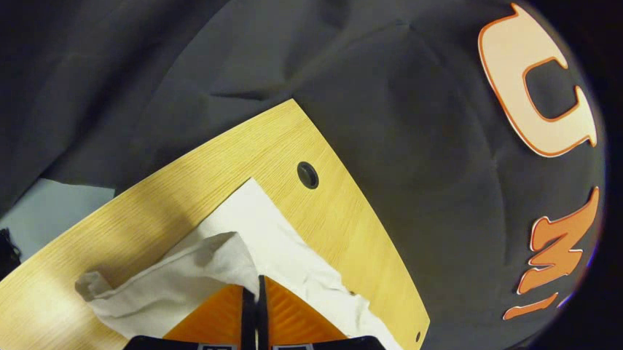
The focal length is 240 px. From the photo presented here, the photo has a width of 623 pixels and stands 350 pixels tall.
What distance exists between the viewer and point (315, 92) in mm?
467

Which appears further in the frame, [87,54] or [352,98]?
[352,98]

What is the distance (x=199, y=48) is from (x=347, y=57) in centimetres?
26.5

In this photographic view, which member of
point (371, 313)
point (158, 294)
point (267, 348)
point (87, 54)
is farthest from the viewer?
point (371, 313)

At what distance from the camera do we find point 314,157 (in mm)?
469

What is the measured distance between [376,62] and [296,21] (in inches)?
6.39

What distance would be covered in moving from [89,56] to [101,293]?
1.373ft

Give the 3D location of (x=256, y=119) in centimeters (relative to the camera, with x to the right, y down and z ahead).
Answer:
(-9.2, -11.1, 39.1)

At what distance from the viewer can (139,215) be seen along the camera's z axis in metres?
0.19

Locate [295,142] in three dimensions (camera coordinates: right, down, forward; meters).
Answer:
(-0.029, -0.071, 0.443)

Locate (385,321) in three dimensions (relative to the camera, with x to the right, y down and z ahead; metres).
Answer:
(0.215, 0.402, 0.457)

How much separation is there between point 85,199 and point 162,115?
0.66 metres

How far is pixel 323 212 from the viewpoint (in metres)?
0.42

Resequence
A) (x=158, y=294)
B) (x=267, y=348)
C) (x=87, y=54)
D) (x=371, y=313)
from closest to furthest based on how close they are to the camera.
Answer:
(x=267, y=348) < (x=158, y=294) < (x=87, y=54) < (x=371, y=313)

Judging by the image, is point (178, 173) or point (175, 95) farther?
point (175, 95)

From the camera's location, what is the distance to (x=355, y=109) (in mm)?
454

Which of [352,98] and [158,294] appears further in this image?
[352,98]

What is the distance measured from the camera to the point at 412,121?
0.41 metres

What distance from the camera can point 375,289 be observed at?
465mm

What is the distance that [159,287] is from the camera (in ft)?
0.47

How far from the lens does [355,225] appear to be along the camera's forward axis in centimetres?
48.8

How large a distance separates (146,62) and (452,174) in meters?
0.65

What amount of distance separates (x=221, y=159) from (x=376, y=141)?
0.32 meters
